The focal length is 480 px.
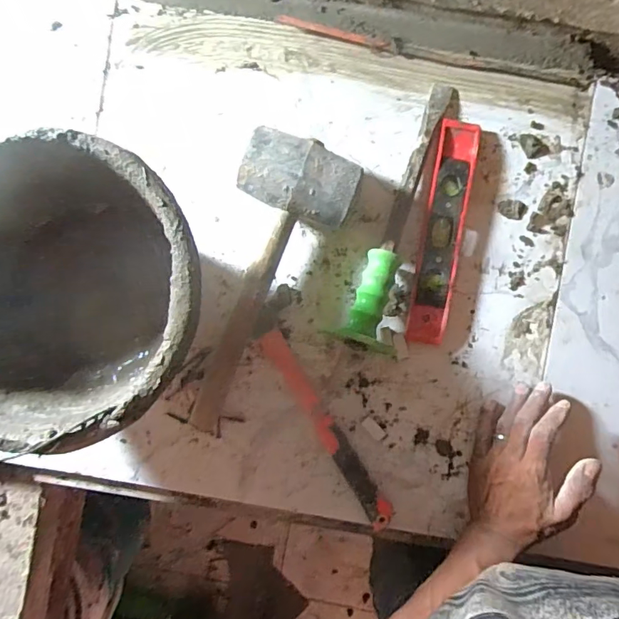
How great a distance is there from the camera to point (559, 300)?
19.59 inches

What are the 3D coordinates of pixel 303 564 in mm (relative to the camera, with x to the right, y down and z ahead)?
(-15, 663, 1238)

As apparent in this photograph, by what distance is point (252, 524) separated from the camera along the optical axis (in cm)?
122.0

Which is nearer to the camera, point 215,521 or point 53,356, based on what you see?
point 53,356

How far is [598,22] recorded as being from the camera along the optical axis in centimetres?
45.7

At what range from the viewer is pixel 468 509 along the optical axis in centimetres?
49.7

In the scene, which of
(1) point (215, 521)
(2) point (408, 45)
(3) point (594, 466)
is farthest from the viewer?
(1) point (215, 521)

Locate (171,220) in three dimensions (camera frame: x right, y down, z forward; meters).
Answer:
(-0.101, -0.065, 0.349)

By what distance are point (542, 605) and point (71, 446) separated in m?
0.346

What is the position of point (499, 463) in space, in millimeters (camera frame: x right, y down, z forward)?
(185, 151, 466)

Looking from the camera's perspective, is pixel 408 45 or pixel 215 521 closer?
pixel 408 45

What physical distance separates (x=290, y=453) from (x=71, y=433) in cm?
22.5

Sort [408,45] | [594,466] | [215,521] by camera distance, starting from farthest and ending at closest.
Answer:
[215,521], [408,45], [594,466]

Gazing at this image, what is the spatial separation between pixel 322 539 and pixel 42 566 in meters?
0.826

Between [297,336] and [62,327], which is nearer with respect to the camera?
[62,327]

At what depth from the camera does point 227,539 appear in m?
1.245

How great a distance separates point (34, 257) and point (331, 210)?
0.879 ft

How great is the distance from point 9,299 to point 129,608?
105.8cm

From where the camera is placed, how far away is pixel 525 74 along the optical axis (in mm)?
486

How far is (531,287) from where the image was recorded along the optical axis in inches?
19.58

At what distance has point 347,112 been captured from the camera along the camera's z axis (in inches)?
19.62

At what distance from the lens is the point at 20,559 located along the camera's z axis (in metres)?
0.543

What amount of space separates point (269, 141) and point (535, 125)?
0.281m
